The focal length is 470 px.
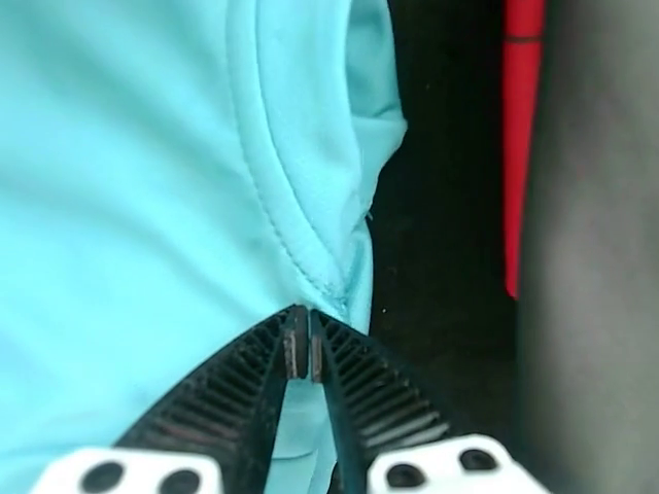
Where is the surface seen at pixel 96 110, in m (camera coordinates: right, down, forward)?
(-0.060, -0.034, 0.123)

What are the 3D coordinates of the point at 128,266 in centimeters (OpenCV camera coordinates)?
(-5.5, 0.7, 13.1)

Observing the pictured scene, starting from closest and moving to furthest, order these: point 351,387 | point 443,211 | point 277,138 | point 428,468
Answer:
point 428,468 < point 351,387 < point 277,138 < point 443,211

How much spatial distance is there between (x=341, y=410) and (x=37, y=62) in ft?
0.370

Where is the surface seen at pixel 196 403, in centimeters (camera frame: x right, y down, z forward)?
(-2.5, 3.2, 9.2)

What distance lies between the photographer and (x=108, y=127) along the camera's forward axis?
0.124m

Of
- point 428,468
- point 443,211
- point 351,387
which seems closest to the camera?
point 428,468

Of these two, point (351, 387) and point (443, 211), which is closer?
point (351, 387)

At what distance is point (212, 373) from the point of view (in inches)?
3.91

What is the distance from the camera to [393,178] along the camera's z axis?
145 mm

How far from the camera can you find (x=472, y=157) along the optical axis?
5.71 inches

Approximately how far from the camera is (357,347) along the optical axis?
0.109 meters

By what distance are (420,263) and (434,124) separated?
0.145 feet

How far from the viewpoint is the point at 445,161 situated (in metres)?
0.145

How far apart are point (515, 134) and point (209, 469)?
0.369 feet

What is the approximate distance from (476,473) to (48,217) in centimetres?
12.0

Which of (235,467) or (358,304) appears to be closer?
(235,467)

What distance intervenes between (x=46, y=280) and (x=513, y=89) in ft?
0.457

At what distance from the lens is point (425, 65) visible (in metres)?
0.139

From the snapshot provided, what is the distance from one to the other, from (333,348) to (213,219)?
1.94 inches

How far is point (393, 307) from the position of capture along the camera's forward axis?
0.155 m

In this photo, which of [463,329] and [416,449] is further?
[463,329]

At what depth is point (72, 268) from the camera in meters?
0.130
